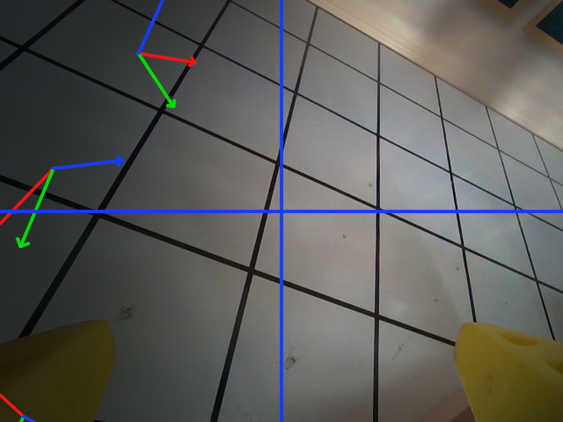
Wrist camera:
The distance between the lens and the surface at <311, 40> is 412mm.
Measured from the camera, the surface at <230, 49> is 339mm away.
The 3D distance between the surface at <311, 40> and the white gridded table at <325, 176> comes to 204mm.
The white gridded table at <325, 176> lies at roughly 305mm from the camera.
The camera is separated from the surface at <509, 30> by 453mm.
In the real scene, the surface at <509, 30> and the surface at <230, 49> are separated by 377mm, point to point.
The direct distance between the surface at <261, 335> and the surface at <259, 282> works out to 33mm.
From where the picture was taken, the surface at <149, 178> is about 232mm away.
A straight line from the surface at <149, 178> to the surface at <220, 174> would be 50mm long.
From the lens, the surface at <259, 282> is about 227mm away.
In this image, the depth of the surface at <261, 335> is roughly 211mm.
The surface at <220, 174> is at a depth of 258mm.
